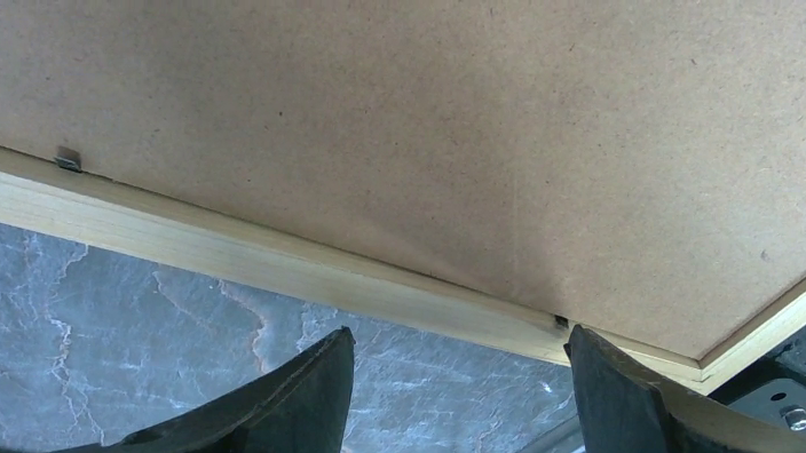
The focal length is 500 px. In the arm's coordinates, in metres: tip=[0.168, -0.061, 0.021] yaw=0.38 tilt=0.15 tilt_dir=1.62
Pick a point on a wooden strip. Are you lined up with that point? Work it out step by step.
Wooden strip: at (78, 206)
Where the gripper would land: (462, 332)
Offset right in the image ≈ -0.085 m
Offset up in the image ≈ 0.052 m
Image right, in the arm's axes = (cos(yaw), sin(yaw)) = (cos(0.38), sin(0.38)) = (0.929, 0.371)
Image up, in the arm's axes = (-sin(yaw), cos(yaw)) = (-0.371, 0.929)
Move = offset right · image right + offset up · image up = -0.085 · (0.929, 0.371) + 0.052 · (-0.371, 0.929) = (-0.098, 0.017) m
Target = tip + move = (0.168, -0.061) + (-0.098, 0.017) = (0.070, -0.044) m
Length of the move = √((-0.098)² + 0.017²) = 0.099 m
Lined up (within 0.02 m)? 0.099 ≥ 0.02, so no
